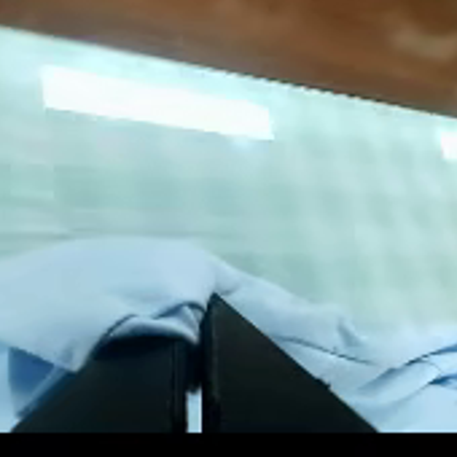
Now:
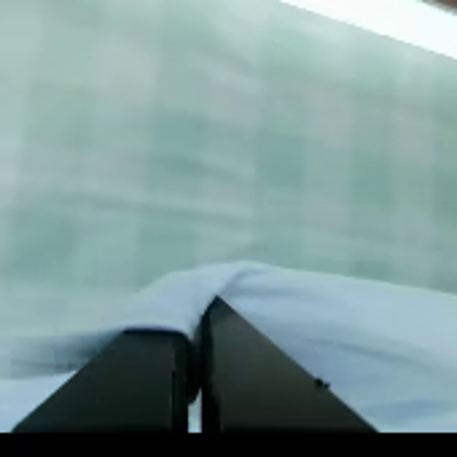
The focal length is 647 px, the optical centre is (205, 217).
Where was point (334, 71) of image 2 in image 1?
[113, 120]
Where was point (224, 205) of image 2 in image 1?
[41, 231]
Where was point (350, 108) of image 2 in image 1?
[132, 146]
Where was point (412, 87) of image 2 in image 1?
[178, 126]
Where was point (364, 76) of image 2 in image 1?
[138, 121]
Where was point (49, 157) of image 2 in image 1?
out of view
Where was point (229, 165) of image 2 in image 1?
[40, 200]
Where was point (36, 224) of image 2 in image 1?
out of view
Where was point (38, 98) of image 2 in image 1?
out of view
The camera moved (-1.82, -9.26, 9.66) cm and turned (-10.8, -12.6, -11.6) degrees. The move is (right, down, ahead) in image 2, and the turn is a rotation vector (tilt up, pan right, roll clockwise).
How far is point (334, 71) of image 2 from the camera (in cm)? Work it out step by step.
Match in image 1: (113, 120)
Lens distortion: small
Without the rotation = (113, 120) rotated by (10.8, 12.6, 11.6) degrees = (290, -12)
Disparity in y = -12 − 71 = -83 px
Pixels from centre = -12 − 217 = -229 px
Depth = (focal length × move down − pixels from centre × move ahead) / disparity = (647 × (-9.26) − (-229) × 9.66) / (-83) = (-5991.22 − (-2212.14)) / (-83) = -3779.08 / (-83) = 45.5 cm
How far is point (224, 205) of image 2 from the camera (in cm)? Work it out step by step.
Match in image 1: (41, 231)
Lens distortion: small
Without the rotation = (41, 231) rotated by (10.8, 12.6, 11.6) degrees = (197, 91)
Disparity in y = 91 − 205 = -114 px
Pixels from centre = 91 − 217 = -126 px
Depth = (focal length × move down − pixels from centre × move ahead) / disparity = (647 × (-9.26) − (-126) × 9.66) / (-114) = (-5991.22 − (-1217.16)) / (-114) = -4774.06 / (-114) = 41.9 cm
